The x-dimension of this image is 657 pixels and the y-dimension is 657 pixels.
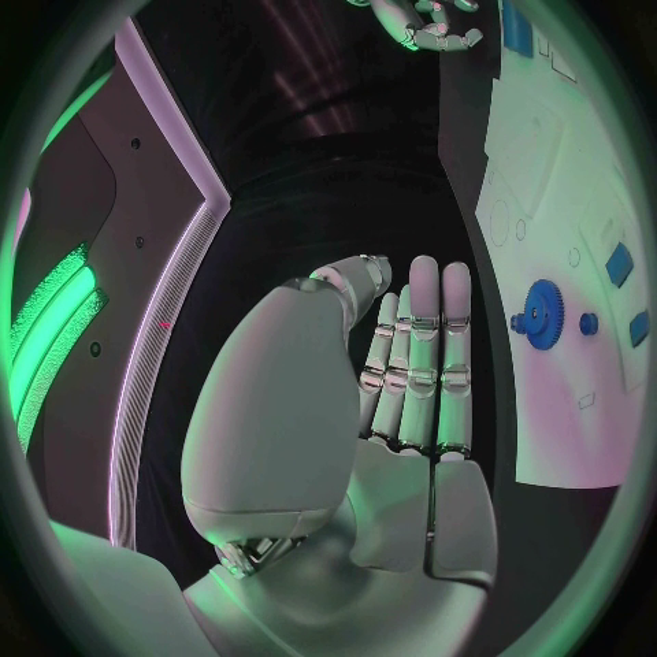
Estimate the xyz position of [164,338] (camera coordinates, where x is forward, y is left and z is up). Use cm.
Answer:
(103.9, 122.3, -6.1)

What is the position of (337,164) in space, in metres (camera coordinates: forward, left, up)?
(1.044, -0.043, 0.867)

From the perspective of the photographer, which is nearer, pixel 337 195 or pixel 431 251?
pixel 431 251

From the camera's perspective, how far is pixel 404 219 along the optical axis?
0.726 meters

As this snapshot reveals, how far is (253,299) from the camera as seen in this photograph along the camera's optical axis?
909 mm

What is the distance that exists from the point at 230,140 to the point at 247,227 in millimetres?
757

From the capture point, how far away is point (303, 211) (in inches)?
39.56

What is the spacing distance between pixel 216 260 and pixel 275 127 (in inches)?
36.02

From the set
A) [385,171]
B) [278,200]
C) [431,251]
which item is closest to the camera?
[431,251]

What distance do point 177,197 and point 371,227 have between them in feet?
5.316

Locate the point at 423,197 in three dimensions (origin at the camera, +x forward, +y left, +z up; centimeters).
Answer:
(72.1, -43.5, 49.1)

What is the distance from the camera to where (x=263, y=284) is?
0.922 meters

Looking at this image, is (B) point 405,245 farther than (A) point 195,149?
No

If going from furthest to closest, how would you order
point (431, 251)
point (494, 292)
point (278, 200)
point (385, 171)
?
1. point (278, 200)
2. point (385, 171)
3. point (431, 251)
4. point (494, 292)

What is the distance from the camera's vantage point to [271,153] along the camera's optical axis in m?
1.178

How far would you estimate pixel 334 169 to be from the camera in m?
1.039

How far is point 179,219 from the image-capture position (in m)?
1.160

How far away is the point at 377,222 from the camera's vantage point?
779mm

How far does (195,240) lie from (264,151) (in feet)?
2.747

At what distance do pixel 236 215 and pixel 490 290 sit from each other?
5.630ft

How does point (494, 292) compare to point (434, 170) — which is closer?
point (494, 292)

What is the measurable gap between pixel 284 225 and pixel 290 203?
0.167 m

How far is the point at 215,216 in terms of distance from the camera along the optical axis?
55.72 inches
